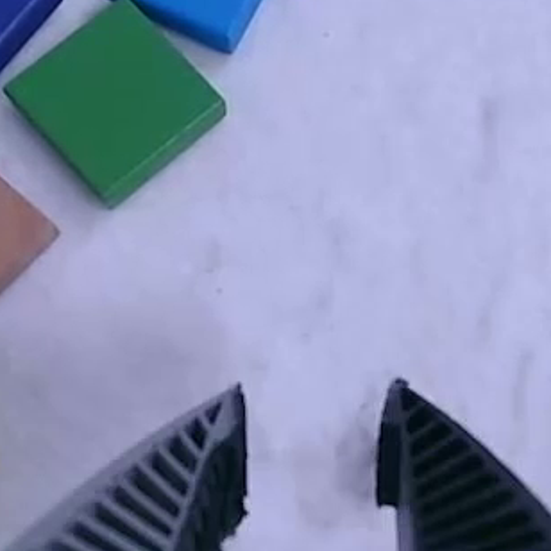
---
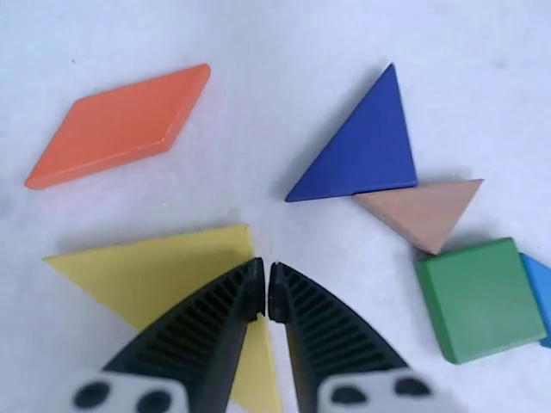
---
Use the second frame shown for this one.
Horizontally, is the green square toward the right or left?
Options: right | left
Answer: right
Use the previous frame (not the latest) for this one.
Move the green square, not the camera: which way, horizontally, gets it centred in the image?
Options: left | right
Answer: right
